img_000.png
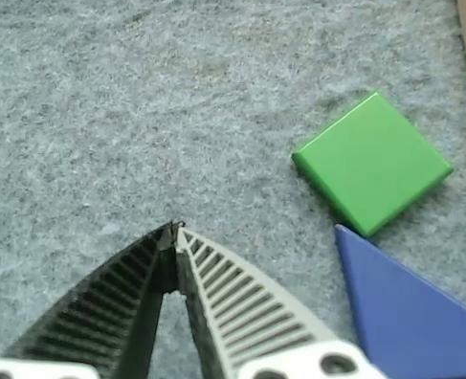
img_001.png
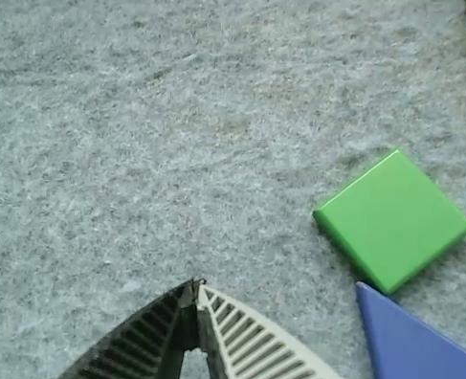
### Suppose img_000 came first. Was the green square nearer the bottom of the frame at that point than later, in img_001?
no

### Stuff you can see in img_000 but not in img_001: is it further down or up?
down

